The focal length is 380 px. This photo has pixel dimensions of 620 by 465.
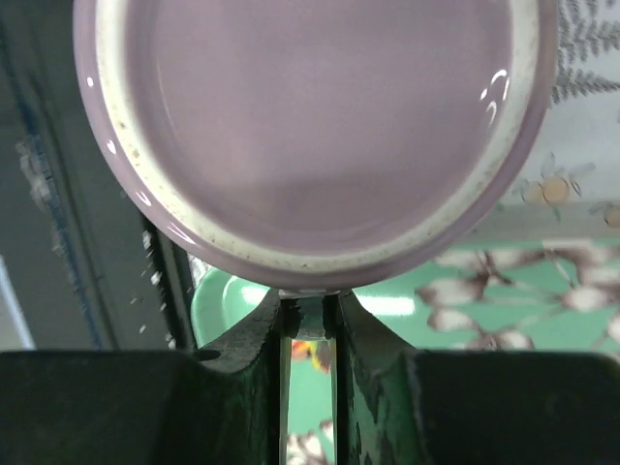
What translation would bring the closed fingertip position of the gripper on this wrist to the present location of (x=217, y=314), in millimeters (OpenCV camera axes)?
(-57, 28, 82)

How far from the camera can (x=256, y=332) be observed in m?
0.09

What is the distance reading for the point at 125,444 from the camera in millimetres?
29

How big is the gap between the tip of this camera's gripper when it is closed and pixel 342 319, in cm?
5.3

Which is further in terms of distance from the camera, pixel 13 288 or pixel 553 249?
pixel 13 288

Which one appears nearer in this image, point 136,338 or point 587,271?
point 587,271

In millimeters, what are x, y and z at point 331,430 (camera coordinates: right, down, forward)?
(12, 128, 249)

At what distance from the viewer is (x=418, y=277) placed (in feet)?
0.66

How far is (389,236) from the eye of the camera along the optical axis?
0.08 meters

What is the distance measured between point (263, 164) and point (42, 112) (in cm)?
21.0

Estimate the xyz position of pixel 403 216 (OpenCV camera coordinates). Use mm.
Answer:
(18, -4, 77)

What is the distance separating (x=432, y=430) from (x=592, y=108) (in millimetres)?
186

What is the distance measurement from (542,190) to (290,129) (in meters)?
0.15

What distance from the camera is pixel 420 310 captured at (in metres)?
0.21

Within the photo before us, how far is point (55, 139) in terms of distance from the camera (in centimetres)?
22.0

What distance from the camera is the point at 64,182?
22.9 cm

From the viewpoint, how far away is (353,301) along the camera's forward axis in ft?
0.36

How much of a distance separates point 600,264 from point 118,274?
27.2 centimetres

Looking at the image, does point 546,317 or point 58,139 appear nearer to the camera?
point 546,317

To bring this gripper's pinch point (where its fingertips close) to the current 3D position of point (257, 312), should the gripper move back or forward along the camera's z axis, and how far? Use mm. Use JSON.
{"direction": "back", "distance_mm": 46}

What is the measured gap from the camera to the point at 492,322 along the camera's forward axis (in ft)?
0.66

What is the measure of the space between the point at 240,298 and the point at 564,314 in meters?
0.17

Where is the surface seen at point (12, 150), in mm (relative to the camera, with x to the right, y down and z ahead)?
(-183, -52, 228)

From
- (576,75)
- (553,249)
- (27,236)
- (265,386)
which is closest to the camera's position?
(265,386)

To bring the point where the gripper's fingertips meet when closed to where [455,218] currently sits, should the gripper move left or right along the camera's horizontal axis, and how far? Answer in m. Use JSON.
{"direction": "right", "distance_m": 0.030}

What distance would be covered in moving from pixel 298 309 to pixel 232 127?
0.06 metres

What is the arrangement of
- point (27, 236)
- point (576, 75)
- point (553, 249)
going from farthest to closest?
1. point (27, 236)
2. point (553, 249)
3. point (576, 75)
